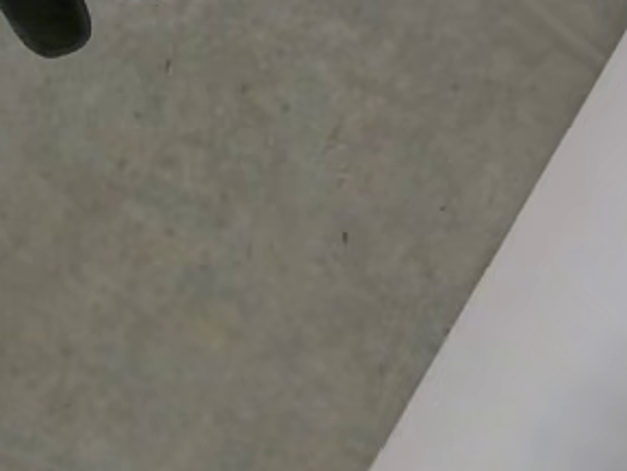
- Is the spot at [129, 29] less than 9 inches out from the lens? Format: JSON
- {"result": false}
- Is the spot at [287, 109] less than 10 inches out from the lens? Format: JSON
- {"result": false}
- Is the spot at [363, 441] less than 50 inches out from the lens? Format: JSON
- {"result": true}
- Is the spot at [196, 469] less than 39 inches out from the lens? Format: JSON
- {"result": true}
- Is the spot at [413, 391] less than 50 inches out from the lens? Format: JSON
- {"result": true}
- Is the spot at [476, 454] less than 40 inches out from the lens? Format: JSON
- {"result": true}
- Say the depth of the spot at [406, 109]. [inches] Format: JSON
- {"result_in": 23.3}
